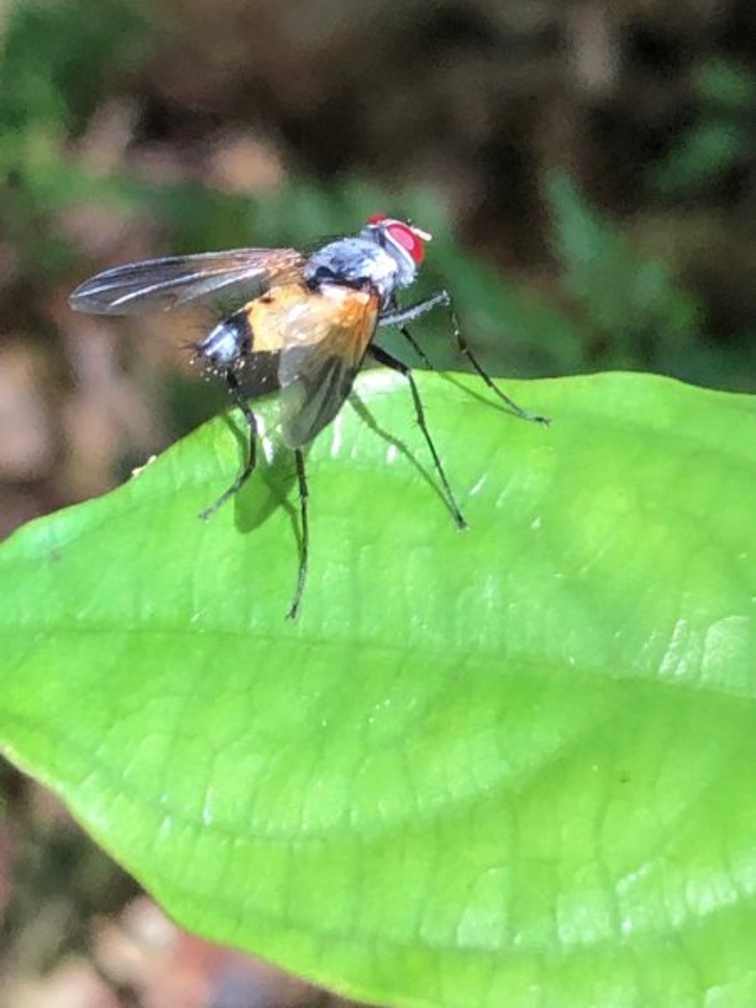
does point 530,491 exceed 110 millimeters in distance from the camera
No.
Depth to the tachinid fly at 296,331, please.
It's 70 millimeters away.
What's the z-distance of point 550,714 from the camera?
The depth is 56 millimeters.
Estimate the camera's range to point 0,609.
Approximately 58 millimeters.
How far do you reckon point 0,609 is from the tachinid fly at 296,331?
Estimated: 16 millimeters.
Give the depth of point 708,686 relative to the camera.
The camera is 56 millimeters from point 708,686.
